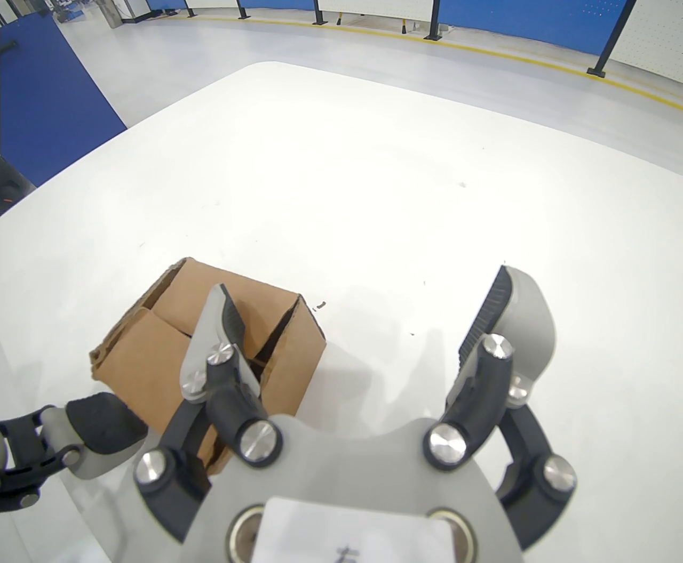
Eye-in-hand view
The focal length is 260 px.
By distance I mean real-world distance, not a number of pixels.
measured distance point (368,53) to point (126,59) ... 3.15 m
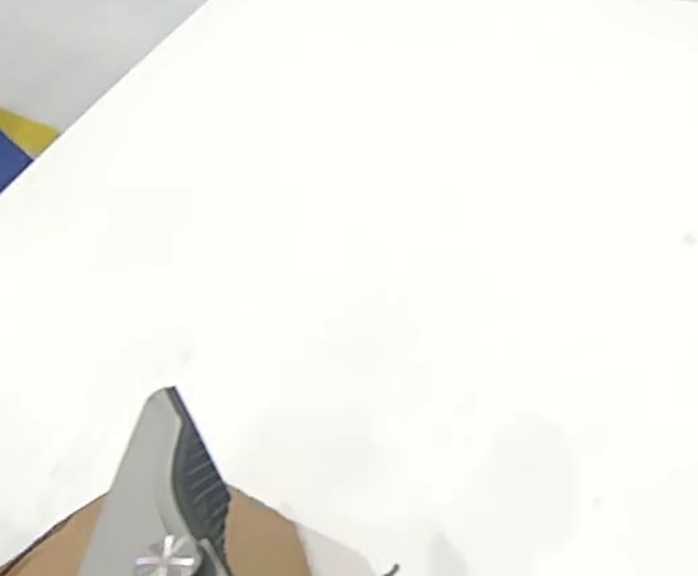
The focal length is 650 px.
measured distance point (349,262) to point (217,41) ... 0.33 m
